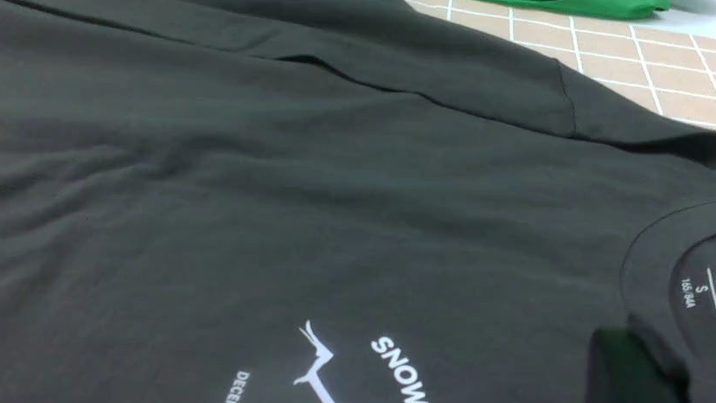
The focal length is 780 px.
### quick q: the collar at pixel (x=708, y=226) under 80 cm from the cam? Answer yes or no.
Yes.

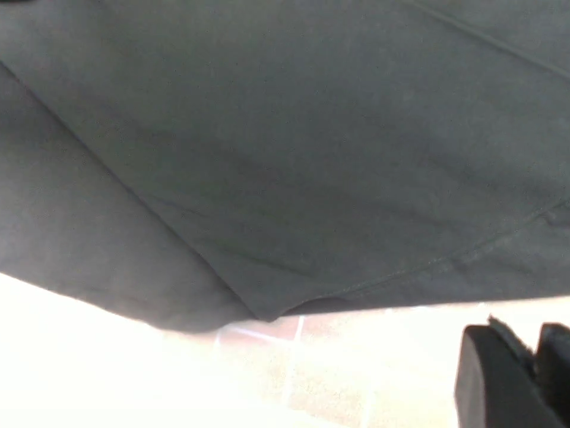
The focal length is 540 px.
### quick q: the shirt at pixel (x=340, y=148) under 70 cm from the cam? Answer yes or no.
Yes.

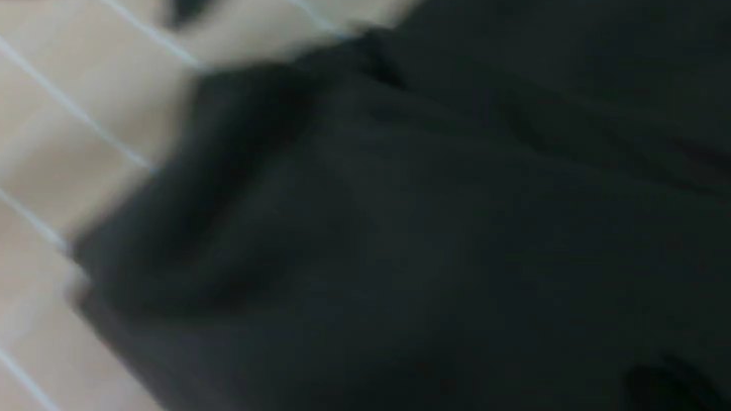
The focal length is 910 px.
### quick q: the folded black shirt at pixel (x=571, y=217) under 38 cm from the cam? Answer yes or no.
Yes.

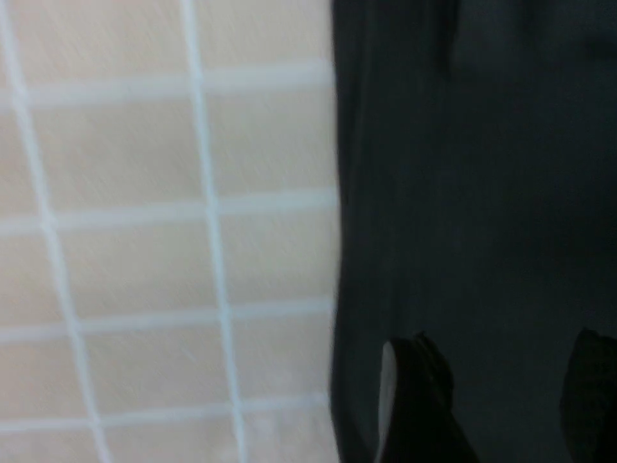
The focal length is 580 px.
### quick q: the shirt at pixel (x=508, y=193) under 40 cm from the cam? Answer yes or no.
Yes.

